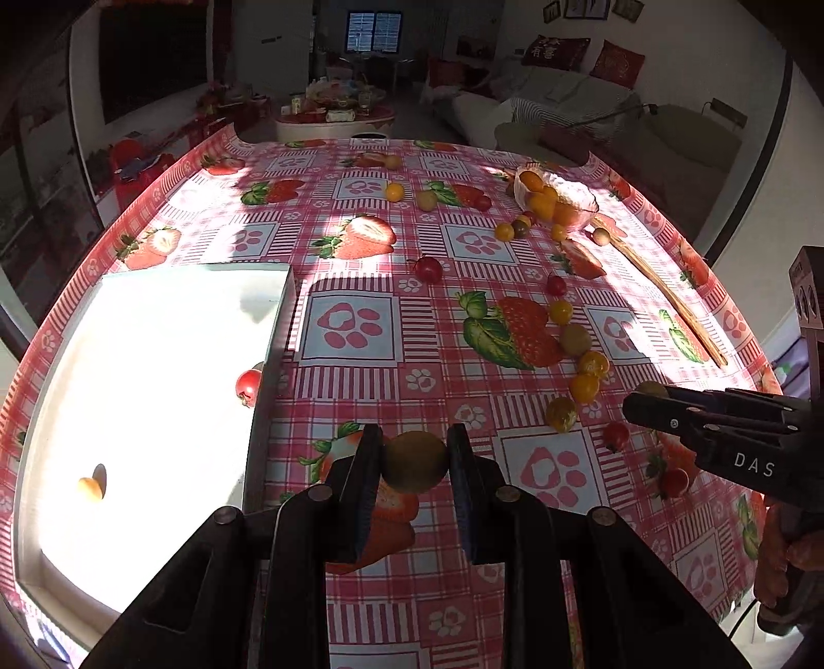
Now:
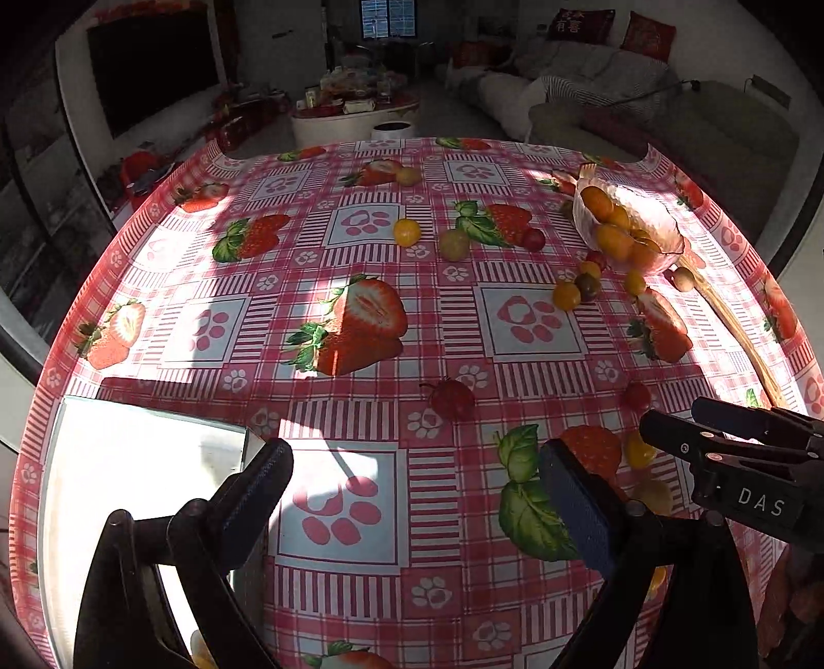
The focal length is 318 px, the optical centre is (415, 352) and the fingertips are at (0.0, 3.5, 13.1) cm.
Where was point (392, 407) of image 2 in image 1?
[388, 276]
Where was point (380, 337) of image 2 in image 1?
[378, 244]
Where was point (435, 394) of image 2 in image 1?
[416, 267]
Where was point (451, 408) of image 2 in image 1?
[428, 271]
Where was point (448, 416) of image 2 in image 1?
[425, 280]
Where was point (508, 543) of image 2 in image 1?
[472, 351]
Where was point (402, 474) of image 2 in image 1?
[396, 309]
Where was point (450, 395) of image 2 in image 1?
[427, 268]
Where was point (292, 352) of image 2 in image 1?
[316, 249]
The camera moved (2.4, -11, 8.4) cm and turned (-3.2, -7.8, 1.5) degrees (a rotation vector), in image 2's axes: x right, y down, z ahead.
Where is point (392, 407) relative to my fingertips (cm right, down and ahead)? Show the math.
Same point in image 1: (388, 276)
Lens distortion: small
Without the rotation = (388, 276) rotated by (3.2, 7.8, -1.5) degrees = (429, 257)
Disparity in y = 257 − 407 = -150 px
Pixels from centre = 257 − 352 = -95 px
Depth = (focal length × move down − pixels from centre × move ahead) / disparity = (318 × (-11) − (-95) × 8.4) / (-150) = (-3498 − (-798)) / (-150) = -2700 / (-150) = 18.0 cm
Right of the camera = (x − centre x) × depth / focal length = (392 − 415) × 18.0 / 318 = -1.3 cm
Down from the camera = (y − centre y) × depth / focal length = (407 − 352) × 18.0 / 318 = 3.1 cm
From the fingertips = (right, down, depth) − fingertips = (-1.3, 3.1, 18.0) − (0.0, 3.5, 13.1) = (-1.3, -0.4, 4.9) cm
Between the fingers? no
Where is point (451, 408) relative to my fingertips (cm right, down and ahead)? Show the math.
Same point in image 1: (428, 271)
Lens distortion: small
Without the rotation = (428, 271) rotated by (3.2, 7.8, -1.5) degrees = (470, 250)
Disparity in y = 250 − 408 = -158 px
Pixels from centre = 250 − 352 = -102 px
Depth = (focal length × move down − pixels from centre × move ahead) / disparity = (318 × (-11) − (-102) × 8.4) / (-158) = (-3498 − (-856.8)) / (-158) = -2641.2 / (-158) = 16.7 cm
Right of the camera = (x − centre x) × depth / focal length = (451 − 415) × 16.7 / 318 = 1.9 cm
Down from the camera = (y − centre y) × depth / focal length = (408 − 352) × 16.7 / 318 = 2.9 cm
From the fingertips = (right, down, depth) − fingertips = (1.9, 2.9, 16.7) − (0.0, 3.5, 13.1) = (1.9, -0.6, 3.6) cm
Between the fingers? no
